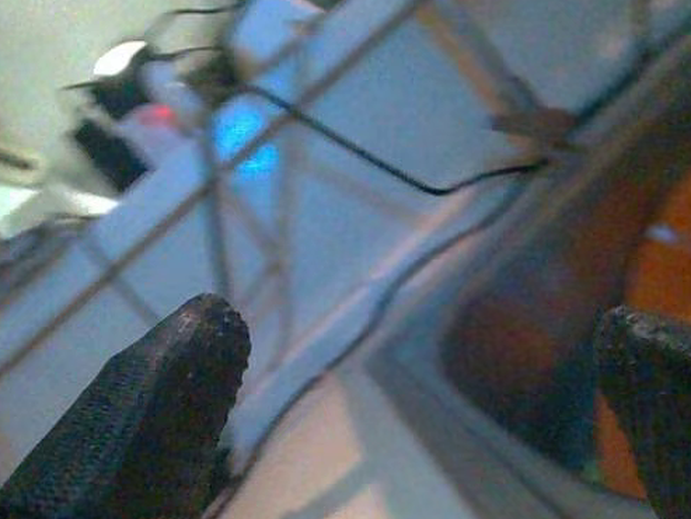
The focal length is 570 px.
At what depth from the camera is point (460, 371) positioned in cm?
39.6

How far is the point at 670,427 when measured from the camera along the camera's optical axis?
76mm

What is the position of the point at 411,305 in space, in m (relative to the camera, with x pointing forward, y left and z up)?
(0.511, -0.060, -0.042)

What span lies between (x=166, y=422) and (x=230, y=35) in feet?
1.56

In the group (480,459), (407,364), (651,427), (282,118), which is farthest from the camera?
(282,118)

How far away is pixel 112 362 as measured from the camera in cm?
7.8

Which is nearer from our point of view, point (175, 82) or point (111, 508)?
point (111, 508)

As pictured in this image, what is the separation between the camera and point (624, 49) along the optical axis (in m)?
0.57

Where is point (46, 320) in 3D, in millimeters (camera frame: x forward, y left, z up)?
(494, 256, -53)

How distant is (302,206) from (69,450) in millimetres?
469

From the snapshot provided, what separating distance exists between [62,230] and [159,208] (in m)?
0.08

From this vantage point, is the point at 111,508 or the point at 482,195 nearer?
the point at 111,508

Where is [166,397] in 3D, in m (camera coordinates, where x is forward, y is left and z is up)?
(0.074, 0.023, -0.018)

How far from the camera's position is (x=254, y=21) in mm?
485

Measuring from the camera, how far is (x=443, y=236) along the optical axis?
1.789 feet

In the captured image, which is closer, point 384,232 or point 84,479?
point 84,479

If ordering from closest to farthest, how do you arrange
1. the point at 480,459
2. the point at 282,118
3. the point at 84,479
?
the point at 84,479 → the point at 480,459 → the point at 282,118

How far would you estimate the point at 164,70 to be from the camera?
0.52 metres

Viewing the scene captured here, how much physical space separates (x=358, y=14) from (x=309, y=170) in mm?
144

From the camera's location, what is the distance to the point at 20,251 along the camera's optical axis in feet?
1.47

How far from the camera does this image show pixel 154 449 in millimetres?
71

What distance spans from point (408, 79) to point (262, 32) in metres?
0.14

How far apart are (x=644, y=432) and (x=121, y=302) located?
19.24 inches
